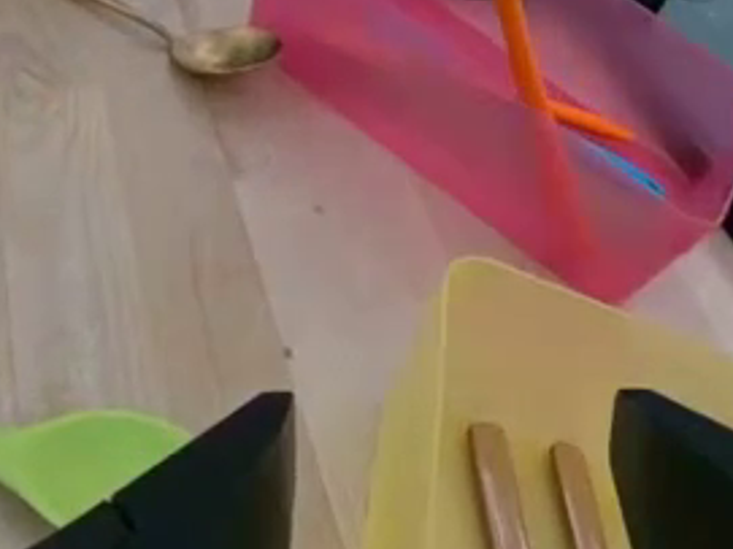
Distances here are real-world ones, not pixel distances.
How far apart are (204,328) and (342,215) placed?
0.10 m

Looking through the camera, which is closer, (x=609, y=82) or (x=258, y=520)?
(x=258, y=520)

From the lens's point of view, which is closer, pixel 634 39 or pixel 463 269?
pixel 463 269

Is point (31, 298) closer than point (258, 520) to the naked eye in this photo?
No

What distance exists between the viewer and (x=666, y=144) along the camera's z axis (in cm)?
53.6

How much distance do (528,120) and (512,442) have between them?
5.59 inches

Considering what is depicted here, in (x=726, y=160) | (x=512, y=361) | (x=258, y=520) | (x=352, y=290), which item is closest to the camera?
(x=258, y=520)

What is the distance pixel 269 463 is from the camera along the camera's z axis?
0.09 meters

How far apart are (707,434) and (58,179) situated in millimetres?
297

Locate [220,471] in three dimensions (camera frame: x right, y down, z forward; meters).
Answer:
(-0.013, 0.018, 0.080)

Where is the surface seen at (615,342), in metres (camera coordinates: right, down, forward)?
(0.088, 0.024, 0.310)

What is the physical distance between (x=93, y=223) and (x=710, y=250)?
33.9 centimetres

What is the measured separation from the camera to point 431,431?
245 millimetres

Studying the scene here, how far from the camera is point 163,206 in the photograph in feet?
1.15

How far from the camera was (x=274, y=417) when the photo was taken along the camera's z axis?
0.308 feet

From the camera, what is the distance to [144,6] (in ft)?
1.44

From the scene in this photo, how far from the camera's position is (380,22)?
1.304 ft

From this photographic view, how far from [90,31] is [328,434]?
229mm

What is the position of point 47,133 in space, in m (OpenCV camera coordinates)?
(-0.129, -0.057, 0.352)

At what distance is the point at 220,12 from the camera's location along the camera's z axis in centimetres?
46.1

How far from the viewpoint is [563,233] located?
0.41m

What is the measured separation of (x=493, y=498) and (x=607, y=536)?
0.170ft

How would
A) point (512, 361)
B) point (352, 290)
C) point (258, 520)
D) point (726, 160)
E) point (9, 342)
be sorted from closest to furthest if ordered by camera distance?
point (258, 520) < point (9, 342) < point (512, 361) < point (352, 290) < point (726, 160)
